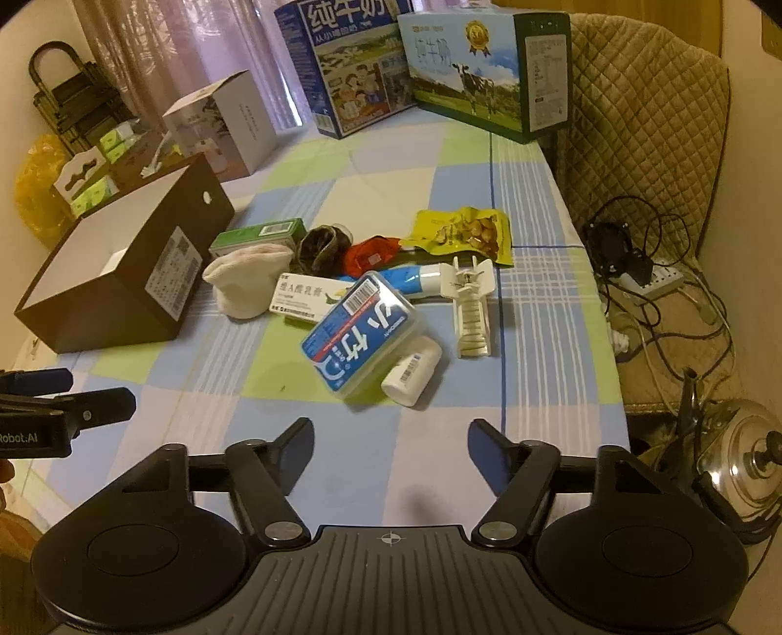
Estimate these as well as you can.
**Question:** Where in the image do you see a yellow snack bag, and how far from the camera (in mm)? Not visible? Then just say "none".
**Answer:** (465, 235), 335 mm

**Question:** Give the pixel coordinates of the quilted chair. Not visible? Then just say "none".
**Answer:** (645, 98)

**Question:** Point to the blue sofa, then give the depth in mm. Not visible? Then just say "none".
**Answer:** none

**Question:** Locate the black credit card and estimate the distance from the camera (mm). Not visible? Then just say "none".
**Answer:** none

